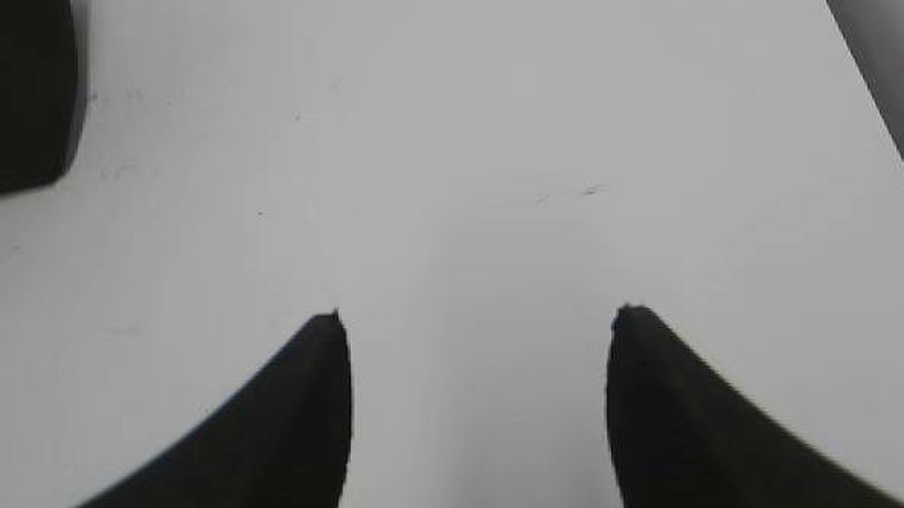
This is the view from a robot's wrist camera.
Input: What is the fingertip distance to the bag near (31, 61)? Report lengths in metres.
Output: 0.350 metres.
